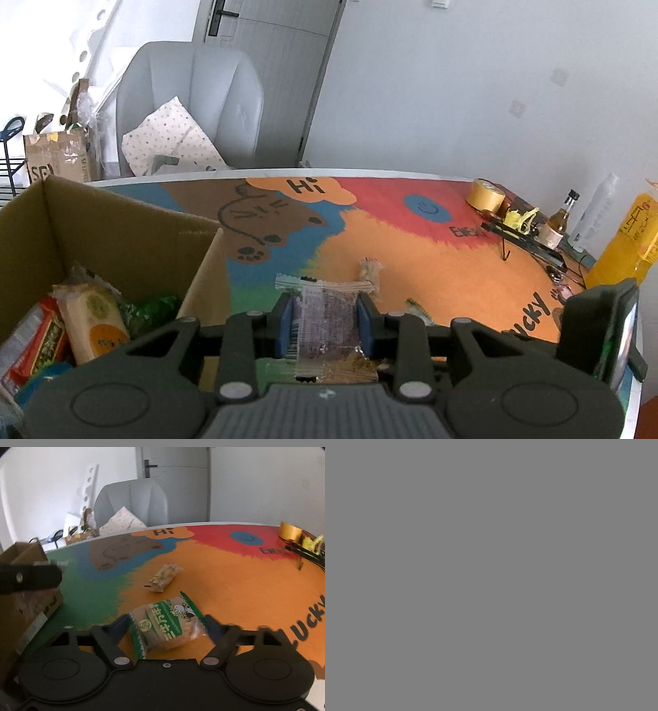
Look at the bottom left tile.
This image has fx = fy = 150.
camera range to the colourful mat at pixel [233, 579] (inches) ... 9
depth to the surface at [77, 668] (inches) ... 2
the small beige snack packet at pixel [164, 578] distance to camera (inches) ... 8
larger camera distance the green-and-white bread packet at pixel [168, 621] or the surface at [247, 516] ... surface at [247, 516]
d(the colourful mat at pixel [233, 579], the green-and-white bread packet at pixel [168, 621]) (inches) ... 5
true distance the small beige snack packet at pixel [164, 578] to the surface at [77, 668] (inches) ... 7
lens-to-surface at [128, 582] distance (inches) ... 9
farthest of the surface at [240, 494] and the surface at [204, 475] ... surface at [204, 475]
